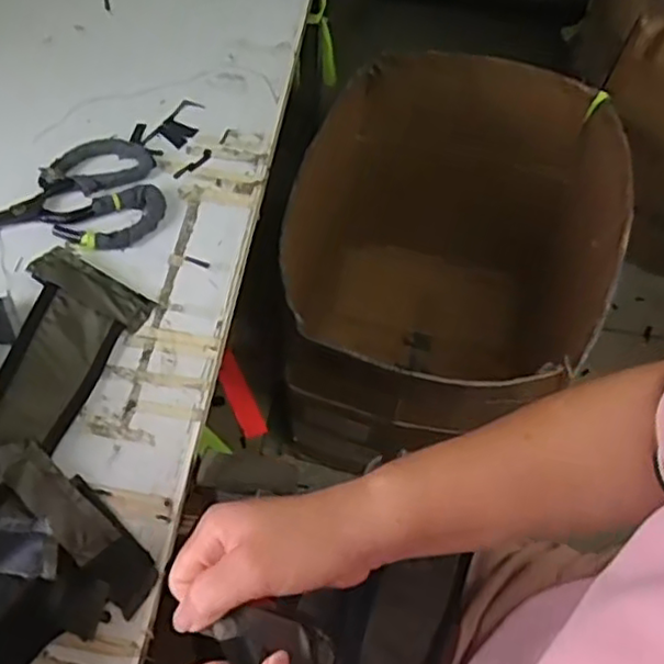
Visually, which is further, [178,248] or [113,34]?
[113,34]

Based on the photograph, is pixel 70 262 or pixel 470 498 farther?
pixel 70 262

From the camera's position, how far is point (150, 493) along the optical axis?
50.3cm

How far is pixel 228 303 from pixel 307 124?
0.599 m

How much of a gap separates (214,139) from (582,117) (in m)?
0.643

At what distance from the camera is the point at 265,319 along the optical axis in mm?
1121

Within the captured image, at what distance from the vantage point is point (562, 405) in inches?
16.08

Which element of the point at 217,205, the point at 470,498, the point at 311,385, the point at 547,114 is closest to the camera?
the point at 470,498

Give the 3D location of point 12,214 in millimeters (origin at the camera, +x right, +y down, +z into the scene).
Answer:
(-271, -100, 591)

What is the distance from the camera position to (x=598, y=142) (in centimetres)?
108.4

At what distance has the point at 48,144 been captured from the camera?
0.643 metres

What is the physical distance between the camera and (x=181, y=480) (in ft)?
1.662

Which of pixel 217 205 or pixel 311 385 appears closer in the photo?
pixel 217 205

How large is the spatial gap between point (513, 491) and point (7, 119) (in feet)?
1.811

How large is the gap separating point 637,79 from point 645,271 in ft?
1.587

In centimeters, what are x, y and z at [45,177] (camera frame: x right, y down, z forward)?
(-24.9, -13.4, 60.4)

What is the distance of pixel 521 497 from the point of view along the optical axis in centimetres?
39.2

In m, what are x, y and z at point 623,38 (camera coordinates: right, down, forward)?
(0.439, -0.444, 1.113)

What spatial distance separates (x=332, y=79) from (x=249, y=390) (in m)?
0.494

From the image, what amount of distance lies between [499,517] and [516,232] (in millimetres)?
859

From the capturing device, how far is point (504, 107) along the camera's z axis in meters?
1.079

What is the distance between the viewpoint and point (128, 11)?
2.346 ft

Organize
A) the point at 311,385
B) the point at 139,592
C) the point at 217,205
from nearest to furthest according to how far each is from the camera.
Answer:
the point at 139,592, the point at 217,205, the point at 311,385
